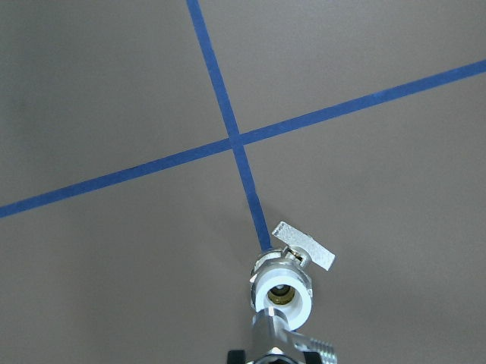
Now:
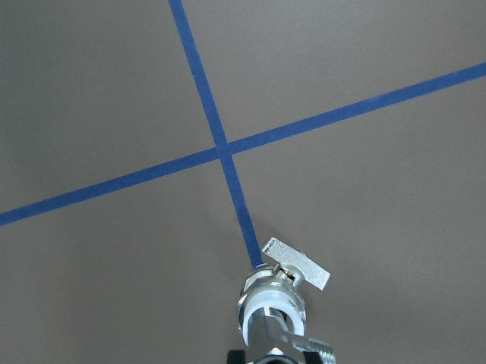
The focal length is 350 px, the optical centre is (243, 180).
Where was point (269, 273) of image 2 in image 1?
[278, 255]
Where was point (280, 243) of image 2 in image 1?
[289, 226]
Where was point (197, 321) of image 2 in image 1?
[209, 300]
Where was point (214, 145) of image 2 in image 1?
[227, 136]
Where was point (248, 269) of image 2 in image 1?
[258, 252]
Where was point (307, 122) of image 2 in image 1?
[315, 115]
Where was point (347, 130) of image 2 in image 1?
[352, 122]
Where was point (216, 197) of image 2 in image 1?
[229, 185]
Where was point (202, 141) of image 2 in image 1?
[216, 132]
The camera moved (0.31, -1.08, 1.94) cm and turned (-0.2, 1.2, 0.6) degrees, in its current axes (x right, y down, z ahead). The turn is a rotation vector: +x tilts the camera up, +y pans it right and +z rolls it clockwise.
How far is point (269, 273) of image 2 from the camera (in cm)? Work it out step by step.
In image 1: (278, 255)
Lens distortion: small
Without the rotation = (278, 255) rotated by (0.2, -1.2, -0.6) degrees = (271, 253)
Shift in y = 253 - 273 = -20 px
Pixels from centre = 253 - 180 = 73 px
Depth = (focal length * move down - pixels from centre * move ahead) / shift = (350 * (-1.08) - 73 * 1.94) / (-20) = (-378 - 141.62) / (-20) = -519.62 / (-20) = 26.0 cm
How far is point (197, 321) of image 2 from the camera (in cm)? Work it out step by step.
In image 1: (209, 300)
Lens distortion: small
Without the rotation = (209, 300) rotated by (0.2, -1.2, -0.6) degrees = (203, 299)
Shift in y = 299 - 321 = -22 px
Pixels from centre = 299 - 180 = 119 px
Depth = (focal length * move down - pixels from centre * move ahead) / shift = (350 * (-1.08) - 119 * 1.94) / (-22) = (-378 - 230.86) / (-22) = -608.86 / (-22) = 27.7 cm
